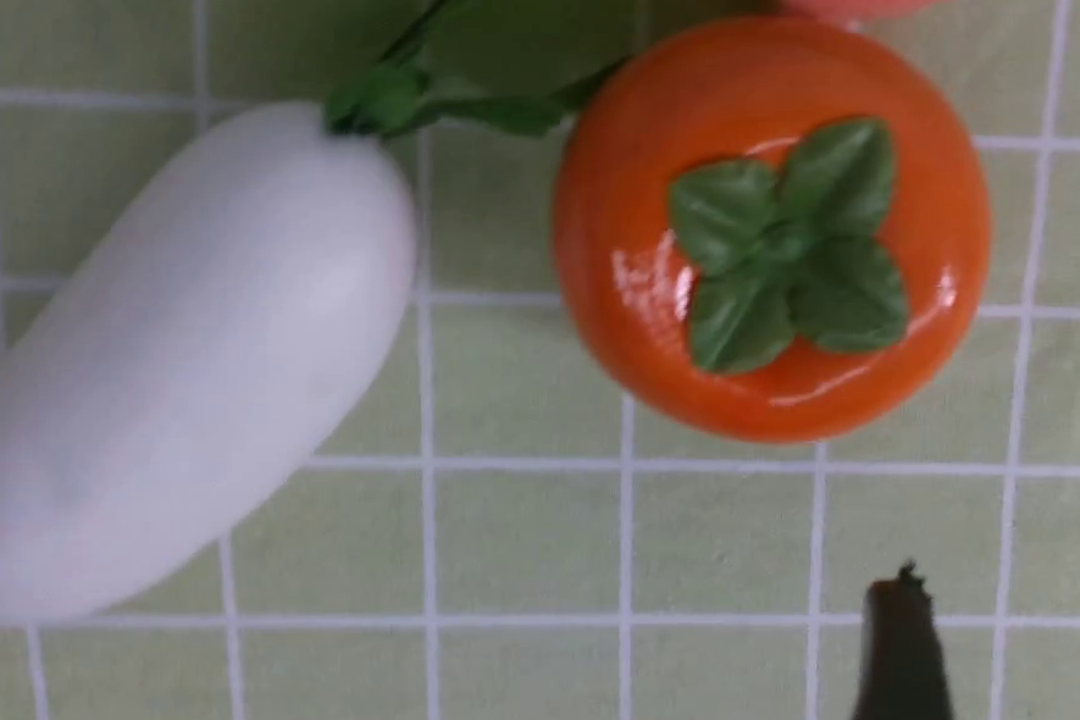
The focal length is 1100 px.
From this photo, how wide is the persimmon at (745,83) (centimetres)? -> 8.4 cm
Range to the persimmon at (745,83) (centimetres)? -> 20.2 cm
